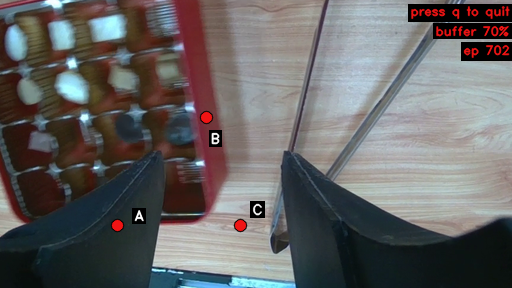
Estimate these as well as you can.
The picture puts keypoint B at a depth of 30.1 cm.
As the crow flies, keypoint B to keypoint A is 22.0 cm.
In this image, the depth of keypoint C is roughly 36.1 cm.
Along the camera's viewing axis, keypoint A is 8.5 cm out.
